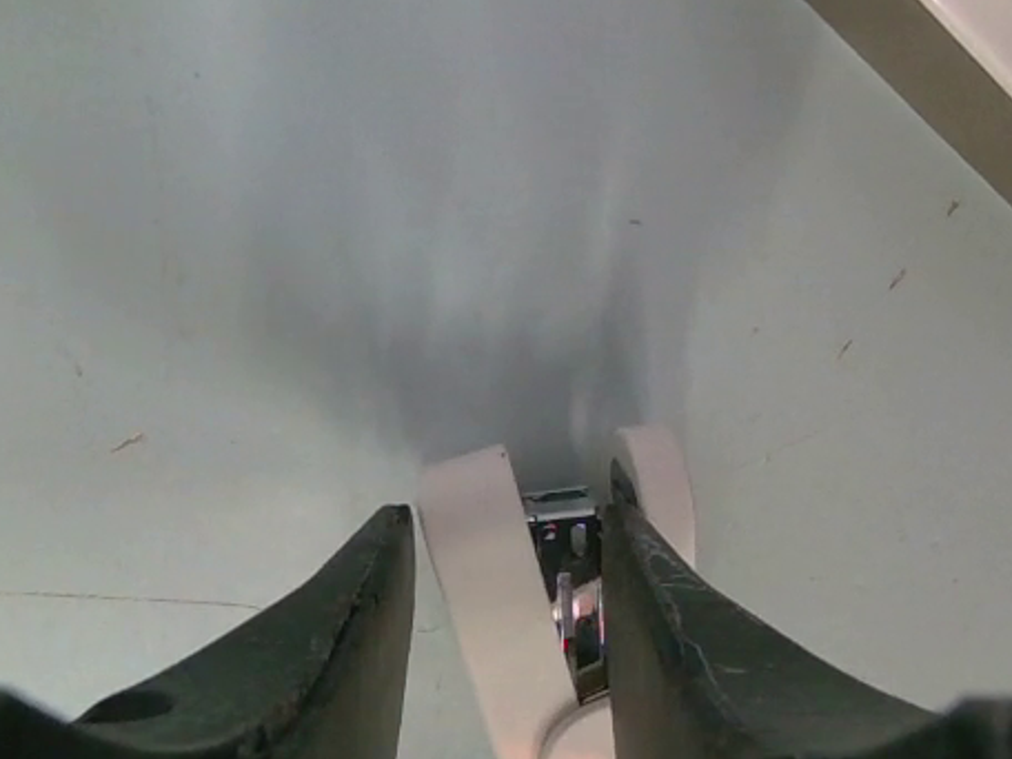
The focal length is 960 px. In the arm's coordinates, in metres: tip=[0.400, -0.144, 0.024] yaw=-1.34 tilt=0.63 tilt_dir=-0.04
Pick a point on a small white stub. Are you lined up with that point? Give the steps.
Small white stub: pixel (533, 642)
Going straight down, the gripper lands at: (505, 523)
Offset right in the image ≈ 0.002 m
Offset up in the image ≈ -0.015 m
Image right, in the arm's axes = (cos(yaw), sin(yaw)) = (cos(-1.34), sin(-1.34)) = (0.229, -0.973)
Image up, in the arm's axes = (-sin(yaw), cos(yaw)) = (0.973, 0.229)
Move = offset right * image right + offset up * image up = 0.002 * (0.229, -0.973) + (-0.015) * (0.973, 0.229) = (-0.014, -0.005) m
New position = tip + move = (0.400, -0.144) + (-0.014, -0.005) = (0.386, -0.149) m
Length of the move = sqrt((-0.014)^2 + (-0.005)^2) = 0.015 m
Lined up (within 0.02 m)? 0.015 < 0.02, so yes
